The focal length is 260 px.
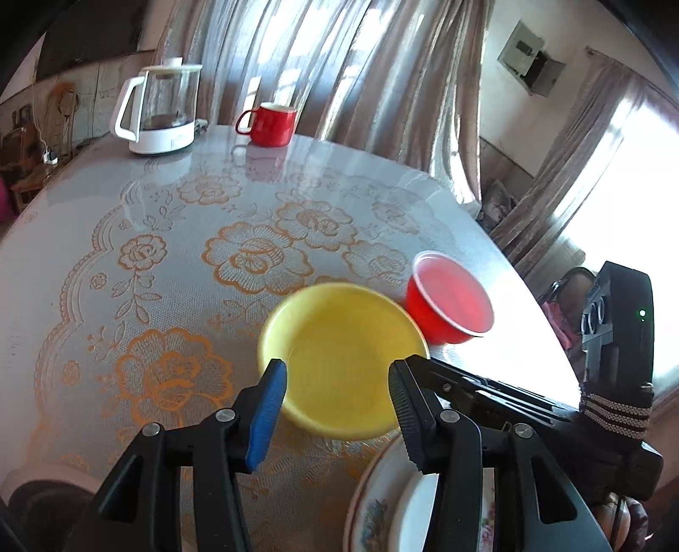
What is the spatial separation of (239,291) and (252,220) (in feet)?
0.369

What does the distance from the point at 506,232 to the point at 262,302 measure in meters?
2.444

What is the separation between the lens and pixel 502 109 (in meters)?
1.518

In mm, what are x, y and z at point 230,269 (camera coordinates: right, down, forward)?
(-102, -26, 235)

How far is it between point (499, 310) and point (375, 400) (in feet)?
1.017

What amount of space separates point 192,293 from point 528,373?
1.418 feet

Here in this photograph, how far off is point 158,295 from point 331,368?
6.29 inches

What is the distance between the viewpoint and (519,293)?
0.444 metres

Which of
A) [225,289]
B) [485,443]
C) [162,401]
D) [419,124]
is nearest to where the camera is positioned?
[485,443]

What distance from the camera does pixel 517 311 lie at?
38.9cm

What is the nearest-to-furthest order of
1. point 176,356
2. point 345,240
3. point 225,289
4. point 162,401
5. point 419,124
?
1. point 162,401
2. point 176,356
3. point 225,289
4. point 345,240
5. point 419,124

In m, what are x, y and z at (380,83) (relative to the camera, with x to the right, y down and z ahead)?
(0.262, -1.285, 1.170)

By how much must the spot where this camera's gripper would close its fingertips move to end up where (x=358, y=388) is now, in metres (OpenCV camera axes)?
(0.016, 0.031, 0.049)

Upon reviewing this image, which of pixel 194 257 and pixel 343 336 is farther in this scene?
pixel 194 257

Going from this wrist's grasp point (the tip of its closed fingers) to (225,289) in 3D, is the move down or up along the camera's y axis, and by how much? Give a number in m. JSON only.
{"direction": "up", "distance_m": 0.042}

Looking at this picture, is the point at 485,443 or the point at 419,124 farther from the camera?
the point at 419,124

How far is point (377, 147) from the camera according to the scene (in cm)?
148.1

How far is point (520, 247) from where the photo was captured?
1897mm

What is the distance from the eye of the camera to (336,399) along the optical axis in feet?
0.564

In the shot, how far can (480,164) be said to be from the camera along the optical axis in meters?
1.987

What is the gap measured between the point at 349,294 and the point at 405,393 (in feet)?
0.368

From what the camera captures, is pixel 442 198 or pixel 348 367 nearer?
pixel 348 367

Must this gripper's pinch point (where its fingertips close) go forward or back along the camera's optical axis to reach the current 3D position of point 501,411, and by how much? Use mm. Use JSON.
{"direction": "back", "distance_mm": 49}

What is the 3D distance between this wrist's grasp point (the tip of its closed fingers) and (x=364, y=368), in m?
0.067

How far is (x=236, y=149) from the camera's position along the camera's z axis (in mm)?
412

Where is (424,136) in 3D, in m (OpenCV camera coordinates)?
(0.544, -1.009, 1.349)

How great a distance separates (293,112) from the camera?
1.398ft
